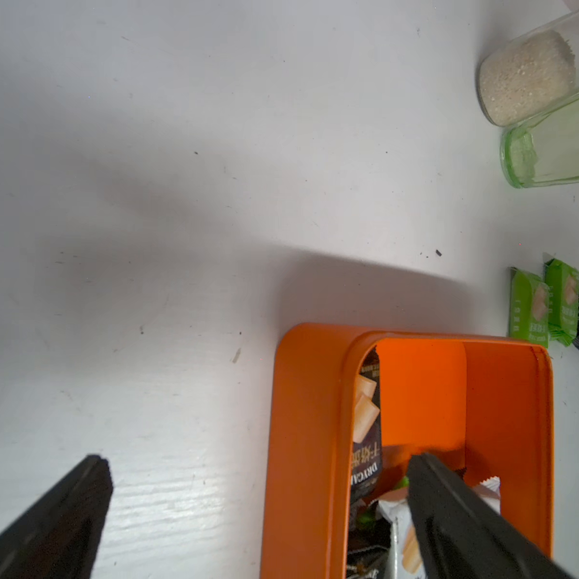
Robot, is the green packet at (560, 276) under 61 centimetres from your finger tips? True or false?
True.
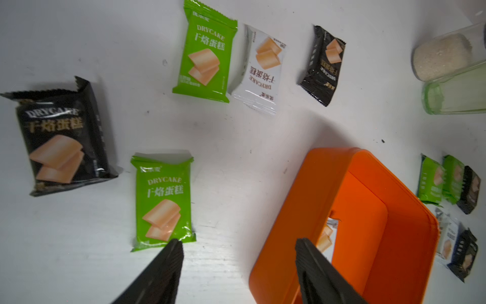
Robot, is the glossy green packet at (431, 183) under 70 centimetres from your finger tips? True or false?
True.
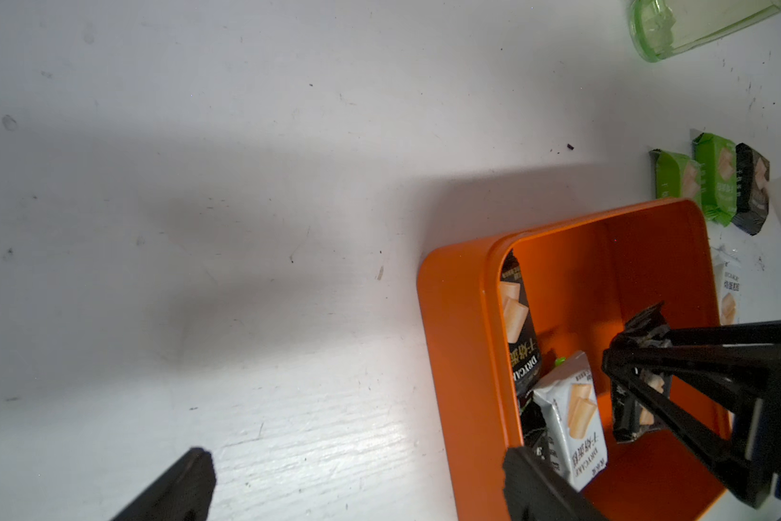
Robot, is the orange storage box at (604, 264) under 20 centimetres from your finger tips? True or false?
False.
